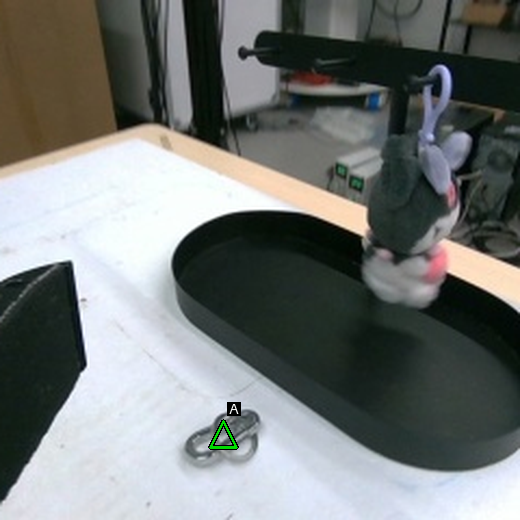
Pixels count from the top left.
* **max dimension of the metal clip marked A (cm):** 4.4
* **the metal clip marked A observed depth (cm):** 28.4
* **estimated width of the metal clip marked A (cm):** 2.6
